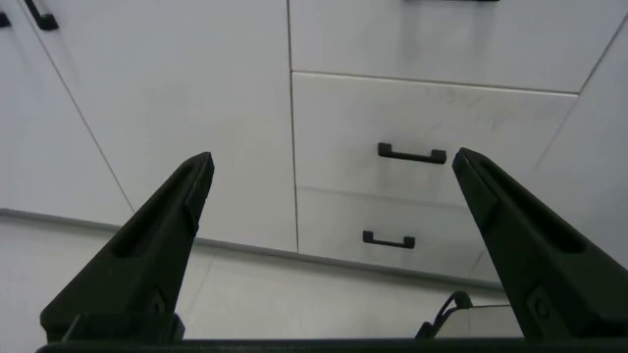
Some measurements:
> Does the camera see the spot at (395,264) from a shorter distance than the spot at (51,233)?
Yes
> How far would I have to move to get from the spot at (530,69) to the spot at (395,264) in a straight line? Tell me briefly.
42.0 cm
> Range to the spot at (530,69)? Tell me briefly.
Looks like 38.6 cm.
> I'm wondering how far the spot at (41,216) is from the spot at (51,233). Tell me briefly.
Looks like 6.3 cm.
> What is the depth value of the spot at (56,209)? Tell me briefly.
75.7 cm or so.
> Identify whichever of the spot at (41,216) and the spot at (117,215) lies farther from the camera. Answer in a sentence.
It would be the spot at (41,216).
